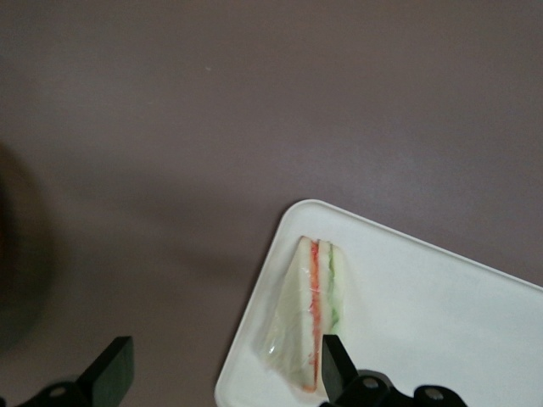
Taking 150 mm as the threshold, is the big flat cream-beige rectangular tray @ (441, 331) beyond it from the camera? Yes.
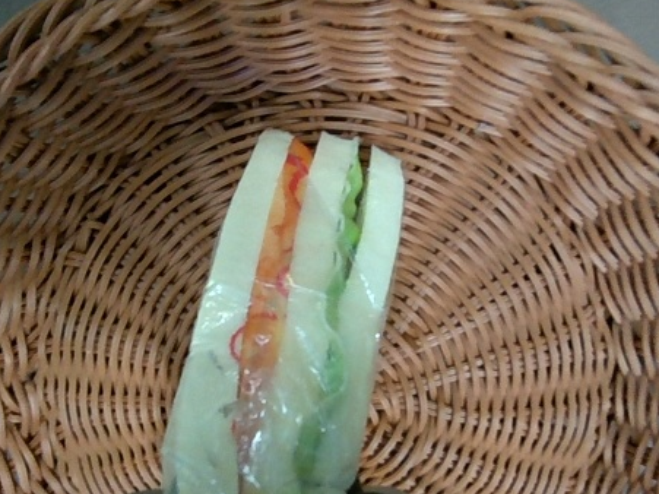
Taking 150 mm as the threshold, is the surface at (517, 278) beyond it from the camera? Yes.
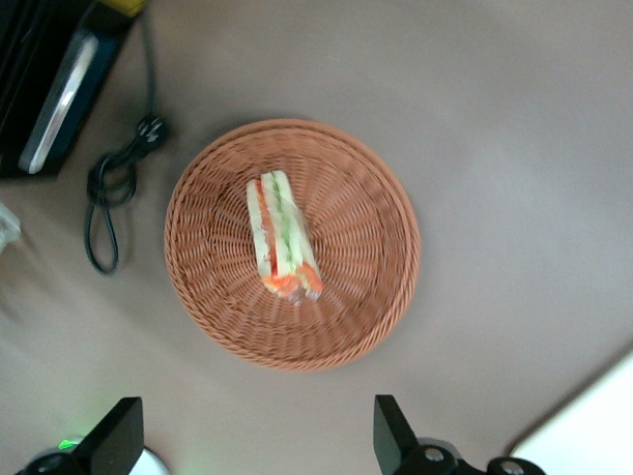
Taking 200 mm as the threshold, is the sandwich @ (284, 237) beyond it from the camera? Yes.
